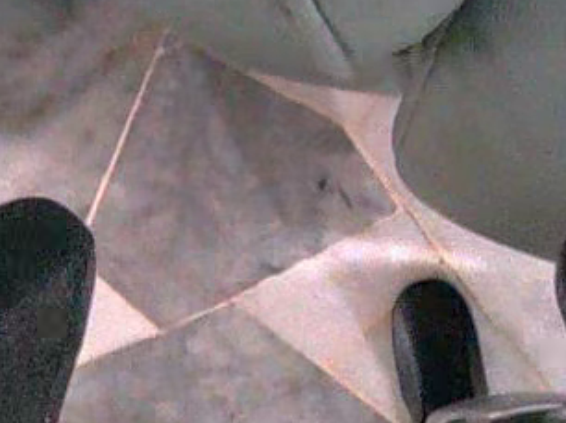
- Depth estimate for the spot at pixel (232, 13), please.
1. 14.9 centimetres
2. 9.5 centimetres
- 1
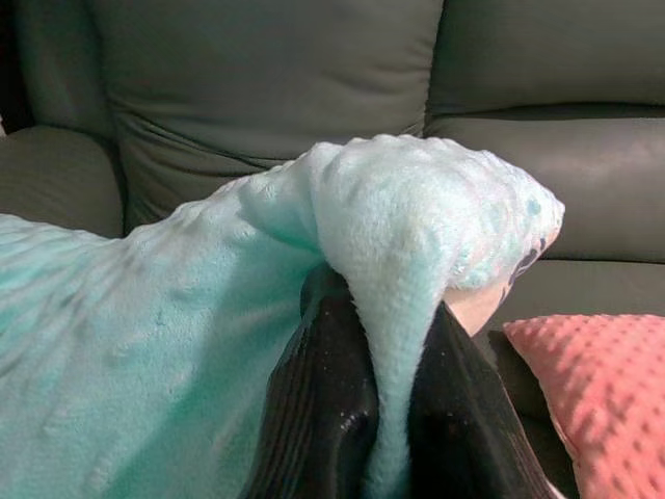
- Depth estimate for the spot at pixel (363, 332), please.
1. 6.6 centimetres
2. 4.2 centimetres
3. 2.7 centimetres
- 1
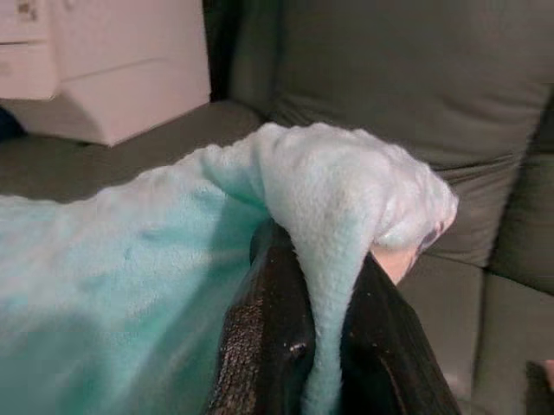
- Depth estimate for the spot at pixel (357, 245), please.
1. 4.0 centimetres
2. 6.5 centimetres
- 2
